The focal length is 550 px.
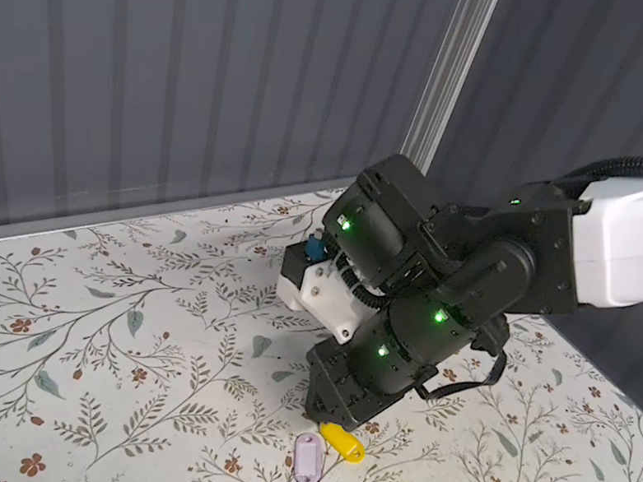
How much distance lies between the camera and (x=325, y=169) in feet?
2.818

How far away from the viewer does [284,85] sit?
2.368ft

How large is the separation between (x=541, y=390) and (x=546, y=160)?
0.314 m

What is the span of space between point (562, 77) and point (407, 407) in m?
0.469

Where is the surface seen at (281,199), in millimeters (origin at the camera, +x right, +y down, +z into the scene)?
(-50, -47, 759)

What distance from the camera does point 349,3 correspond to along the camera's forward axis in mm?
711

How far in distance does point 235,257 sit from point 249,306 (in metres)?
0.076

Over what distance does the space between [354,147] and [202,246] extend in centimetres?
32.7

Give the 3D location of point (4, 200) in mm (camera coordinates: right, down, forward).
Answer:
(-318, -34, 594)

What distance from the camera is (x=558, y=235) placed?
0.297 meters

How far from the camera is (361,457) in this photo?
472 millimetres

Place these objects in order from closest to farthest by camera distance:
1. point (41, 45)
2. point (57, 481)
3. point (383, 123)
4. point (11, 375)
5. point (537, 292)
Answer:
point (537, 292) → point (57, 481) → point (11, 375) → point (41, 45) → point (383, 123)

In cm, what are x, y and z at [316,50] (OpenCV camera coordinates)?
(-0.3, -21.3, 72.2)

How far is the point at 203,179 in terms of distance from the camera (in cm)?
72.8

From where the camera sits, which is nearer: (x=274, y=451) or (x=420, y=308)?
(x=420, y=308)

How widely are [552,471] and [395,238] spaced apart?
32.8 centimetres

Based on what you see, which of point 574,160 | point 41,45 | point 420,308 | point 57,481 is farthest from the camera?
point 574,160

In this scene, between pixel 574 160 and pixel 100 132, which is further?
pixel 574 160

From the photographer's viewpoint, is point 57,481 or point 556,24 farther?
point 556,24

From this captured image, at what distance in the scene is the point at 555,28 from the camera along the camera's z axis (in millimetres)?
743

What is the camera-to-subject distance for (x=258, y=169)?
30.44 inches

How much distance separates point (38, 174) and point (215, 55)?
21.8cm

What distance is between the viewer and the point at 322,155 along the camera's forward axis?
0.833m
